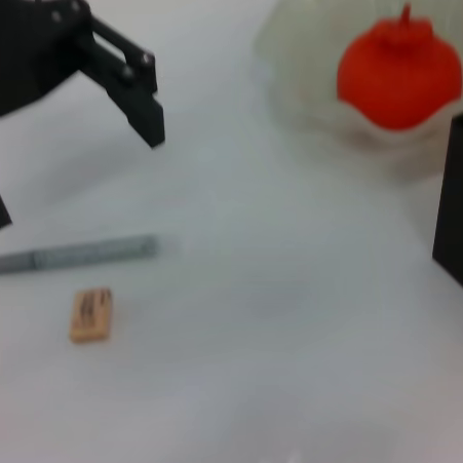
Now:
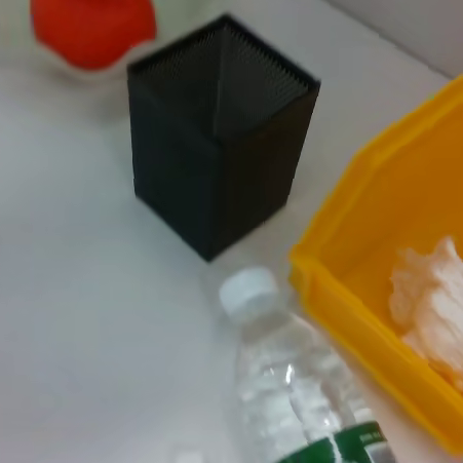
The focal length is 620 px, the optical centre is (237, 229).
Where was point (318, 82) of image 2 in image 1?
out of view
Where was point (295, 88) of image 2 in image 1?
out of view
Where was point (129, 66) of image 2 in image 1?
[455, 119]
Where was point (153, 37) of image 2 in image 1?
[459, 98]
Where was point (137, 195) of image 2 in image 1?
[434, 260]
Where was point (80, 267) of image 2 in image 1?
[372, 328]
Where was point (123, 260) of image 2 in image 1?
[418, 326]
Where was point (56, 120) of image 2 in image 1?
[353, 180]
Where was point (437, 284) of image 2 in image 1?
out of view
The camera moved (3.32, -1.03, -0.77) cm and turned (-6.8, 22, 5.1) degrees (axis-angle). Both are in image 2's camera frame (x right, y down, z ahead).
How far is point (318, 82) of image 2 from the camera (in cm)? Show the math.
Match in image 1: out of view, so can't triangulate
Estimated depth ~ 31.8 cm
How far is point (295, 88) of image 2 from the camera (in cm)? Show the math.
Match in image 1: out of view, so can't triangulate
Estimated depth ~ 32.9 cm
